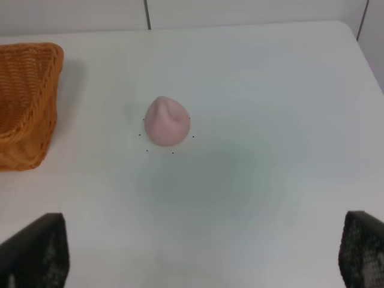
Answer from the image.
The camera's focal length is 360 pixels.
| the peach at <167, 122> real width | 0.06 m |
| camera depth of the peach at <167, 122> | 0.48 m |
